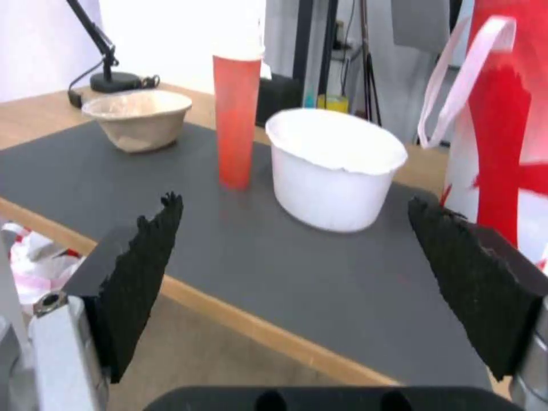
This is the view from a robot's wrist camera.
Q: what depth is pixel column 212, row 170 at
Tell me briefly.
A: Estimated at 21.7 inches.
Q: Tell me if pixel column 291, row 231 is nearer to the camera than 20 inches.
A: yep
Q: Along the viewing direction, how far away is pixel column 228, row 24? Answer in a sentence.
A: That's 35.8 inches.
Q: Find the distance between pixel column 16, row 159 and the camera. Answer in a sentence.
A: It's roughly 20.1 inches from the lens.
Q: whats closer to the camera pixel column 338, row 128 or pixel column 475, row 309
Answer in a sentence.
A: The closer one is pixel column 475, row 309.
